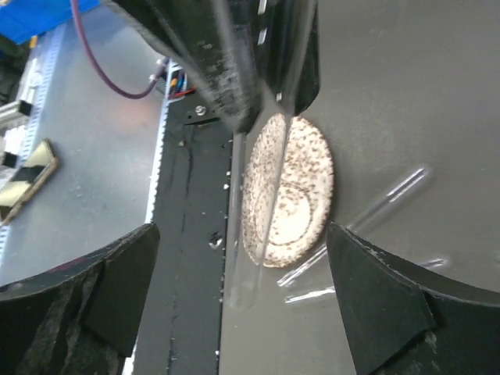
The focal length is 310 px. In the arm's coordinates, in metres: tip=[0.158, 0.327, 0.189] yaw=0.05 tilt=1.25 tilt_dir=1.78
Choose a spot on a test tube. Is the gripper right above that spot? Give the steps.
Test tube: pixel (412, 181)
Spot straight below the gripper: (321, 265)
Error right in the picture ≈ 0.092 m
Error up in the picture ≈ 0.073 m
Picture right, in the arm's axes = (cos(yaw), sin(yaw)) = (cos(0.05), sin(0.05)) = (0.999, 0.050)
Picture up, in the arm's axes = (-sin(yaw), cos(yaw)) = (-0.050, 0.999)
Move = error right * picture right + error up * picture up = 0.092 * (0.999, 0.050) + 0.073 * (-0.050, 0.999) = (0.088, 0.078) m
Goal = tip + move = (0.158, 0.327) + (0.088, 0.078) = (0.246, 0.405) m
Distance to move = sqrt(0.088^2 + 0.078^2) = 0.118 m
Lined up (within 0.02 m)? 0.118 >= 0.02, so no
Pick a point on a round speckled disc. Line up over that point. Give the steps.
Round speckled disc: pixel (306, 183)
Spot straight below the gripper: (321, 265)
Error right in the picture ≈ -0.009 m
Error up in the picture ≈ 0.086 m
Picture right, in the arm's axes = (cos(yaw), sin(yaw)) = (cos(0.05), sin(0.05)) = (0.999, 0.050)
Picture up, in the arm's axes = (-sin(yaw), cos(yaw)) = (-0.050, 0.999)
Move = error right * picture right + error up * picture up = -0.009 * (0.999, 0.050) + 0.086 * (-0.050, 0.999) = (-0.013, 0.085) m
Goal = tip + move = (0.158, 0.327) + (-0.013, 0.085) = (0.145, 0.412) m
Distance to move = sqrt((-0.013)^2 + 0.085^2) = 0.086 m
Lined up before moving (within 0.02 m)? 0.086 >= 0.02, so no
